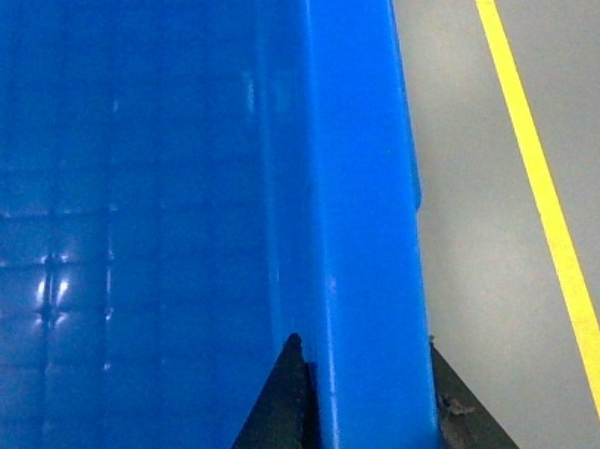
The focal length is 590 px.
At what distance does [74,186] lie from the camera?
249mm

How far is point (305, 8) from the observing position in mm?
93

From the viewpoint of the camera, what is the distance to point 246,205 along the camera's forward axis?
25.1 cm

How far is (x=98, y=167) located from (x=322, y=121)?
18.8 cm

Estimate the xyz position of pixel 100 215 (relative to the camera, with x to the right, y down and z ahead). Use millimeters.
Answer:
(-82, -4, 246)

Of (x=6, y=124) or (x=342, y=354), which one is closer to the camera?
(x=342, y=354)

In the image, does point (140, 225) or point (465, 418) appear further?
point (140, 225)

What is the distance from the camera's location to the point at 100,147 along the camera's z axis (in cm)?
25.4

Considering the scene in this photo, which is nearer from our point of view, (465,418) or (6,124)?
(465,418)

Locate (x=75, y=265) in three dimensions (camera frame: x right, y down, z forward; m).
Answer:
(-0.090, 0.017, 0.239)

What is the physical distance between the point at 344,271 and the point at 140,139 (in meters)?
0.20

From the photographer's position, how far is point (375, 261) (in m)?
0.08

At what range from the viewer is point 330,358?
0.08m

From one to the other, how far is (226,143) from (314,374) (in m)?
0.19

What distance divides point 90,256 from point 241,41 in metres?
0.12

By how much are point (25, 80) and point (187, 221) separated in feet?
0.32

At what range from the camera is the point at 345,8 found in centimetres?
9.4

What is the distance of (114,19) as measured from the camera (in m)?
0.27

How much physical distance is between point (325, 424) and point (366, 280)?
2.0 cm

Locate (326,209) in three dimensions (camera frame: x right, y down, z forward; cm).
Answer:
(0.4, -0.2, 8.2)

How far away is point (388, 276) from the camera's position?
81mm
